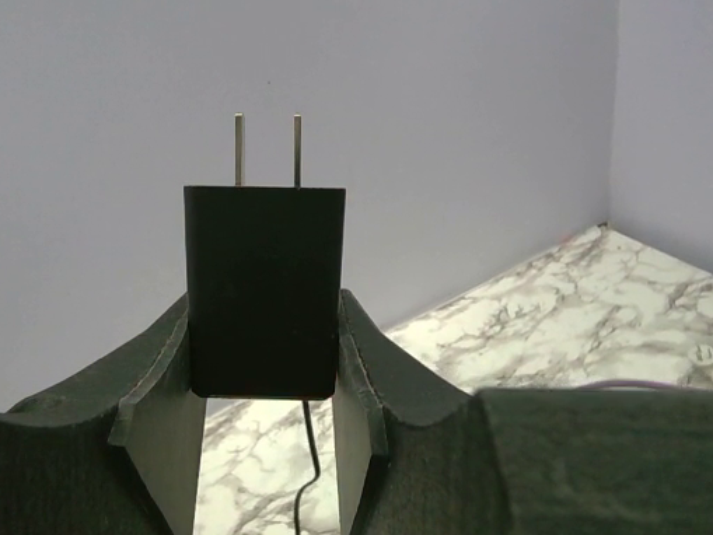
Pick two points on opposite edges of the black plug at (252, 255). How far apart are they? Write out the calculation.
True size ≈ 3.1 cm
Edge pixels: (186, 254), (340, 258)
Size in pixels = √((340 − 186)² + (258 − 254)²) = 154 px
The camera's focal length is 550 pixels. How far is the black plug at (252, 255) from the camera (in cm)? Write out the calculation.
Distance = focal length × true size ÷ size in pixels = 550 × 3.1 ÷ 154 = 11.1 cm
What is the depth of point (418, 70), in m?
0.825
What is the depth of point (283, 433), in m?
0.857
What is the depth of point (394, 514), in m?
0.062
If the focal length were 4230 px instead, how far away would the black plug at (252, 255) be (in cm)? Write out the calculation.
Distance = focal length × true size ÷ size in pixels = 4230 × 3.1 ÷ 154 = 85.1 cm
